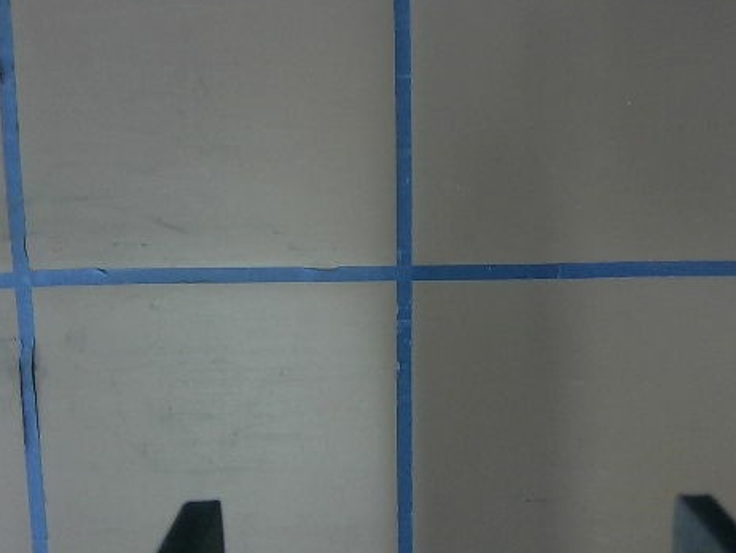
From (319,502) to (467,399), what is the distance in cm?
11.9

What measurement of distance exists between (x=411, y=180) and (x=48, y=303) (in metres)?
0.242

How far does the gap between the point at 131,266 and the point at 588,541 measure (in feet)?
1.139

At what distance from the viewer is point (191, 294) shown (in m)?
0.470

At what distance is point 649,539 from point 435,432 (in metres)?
0.161

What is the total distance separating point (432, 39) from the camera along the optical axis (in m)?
0.441

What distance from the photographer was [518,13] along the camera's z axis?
0.438 meters

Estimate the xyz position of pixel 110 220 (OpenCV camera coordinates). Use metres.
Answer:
(-0.160, -0.035, 0.463)

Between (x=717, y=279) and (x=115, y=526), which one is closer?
(x=717, y=279)

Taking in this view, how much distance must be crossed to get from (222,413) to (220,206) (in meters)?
0.134

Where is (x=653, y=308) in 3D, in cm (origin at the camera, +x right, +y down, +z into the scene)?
(18.2, 2.0, 46.6)

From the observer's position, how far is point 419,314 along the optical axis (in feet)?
1.540

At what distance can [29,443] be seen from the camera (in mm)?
489

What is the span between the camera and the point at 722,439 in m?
0.479

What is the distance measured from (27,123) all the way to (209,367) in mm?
188

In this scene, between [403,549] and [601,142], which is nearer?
[601,142]

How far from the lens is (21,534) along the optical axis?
1.638 ft

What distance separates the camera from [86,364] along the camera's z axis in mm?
479

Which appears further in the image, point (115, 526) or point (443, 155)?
point (115, 526)

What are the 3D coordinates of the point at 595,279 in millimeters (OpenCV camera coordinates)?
(144, 2, 464)

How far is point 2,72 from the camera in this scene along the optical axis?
449 mm
